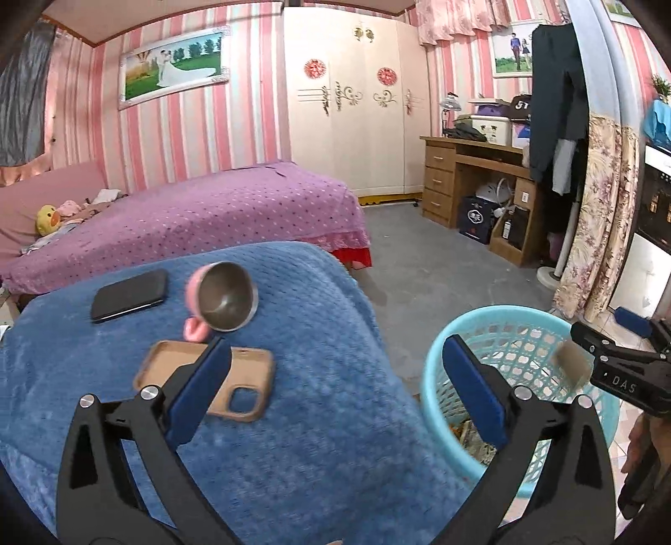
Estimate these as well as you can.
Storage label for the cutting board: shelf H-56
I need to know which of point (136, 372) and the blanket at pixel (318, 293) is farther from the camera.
The blanket at pixel (318, 293).
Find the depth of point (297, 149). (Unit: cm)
Approx. 215.5 centimetres.
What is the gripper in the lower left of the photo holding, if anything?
Nothing
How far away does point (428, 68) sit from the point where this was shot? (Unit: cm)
Approx. 215.9 centimetres.
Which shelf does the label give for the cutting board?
Shelf H-56
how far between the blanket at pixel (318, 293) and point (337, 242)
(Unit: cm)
Approx. 76.3 centimetres.
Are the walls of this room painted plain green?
No, the walls have pink and white stripes.
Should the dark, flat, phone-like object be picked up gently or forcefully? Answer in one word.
Gently
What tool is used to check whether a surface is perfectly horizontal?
A spirit level
